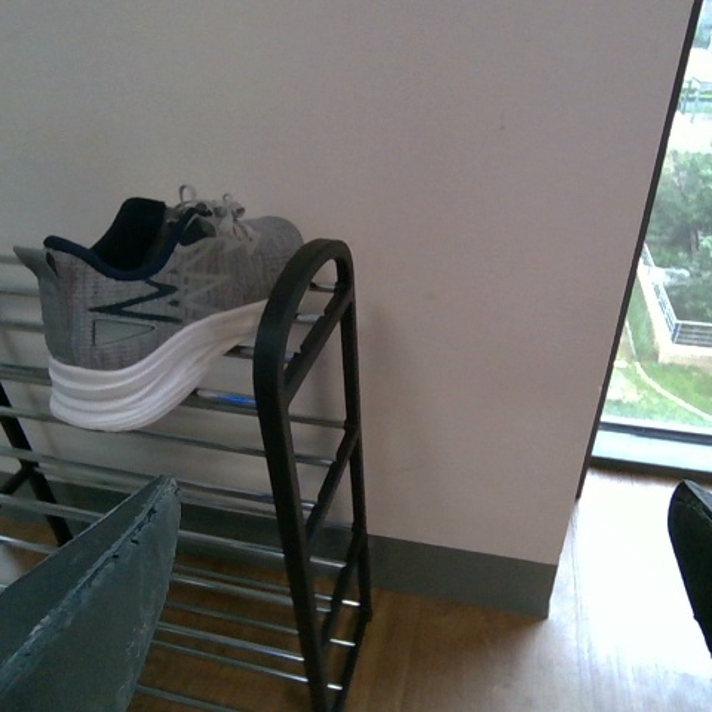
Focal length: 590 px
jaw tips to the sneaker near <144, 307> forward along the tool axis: 258 mm
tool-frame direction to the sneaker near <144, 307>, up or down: down
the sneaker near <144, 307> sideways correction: left 154 mm
